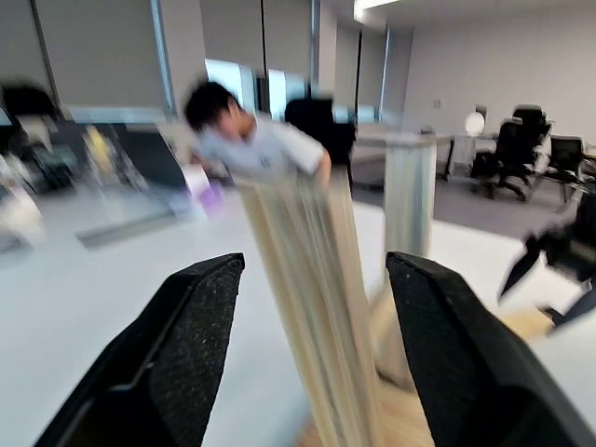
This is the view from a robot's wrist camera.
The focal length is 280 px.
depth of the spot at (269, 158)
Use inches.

46.0 inches.

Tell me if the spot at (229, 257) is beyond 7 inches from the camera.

No.

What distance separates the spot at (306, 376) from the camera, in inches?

5.5 inches.

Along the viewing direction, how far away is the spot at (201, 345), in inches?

2.7 inches.

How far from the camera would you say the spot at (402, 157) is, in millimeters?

215 millimeters.

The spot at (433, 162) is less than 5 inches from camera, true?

No.

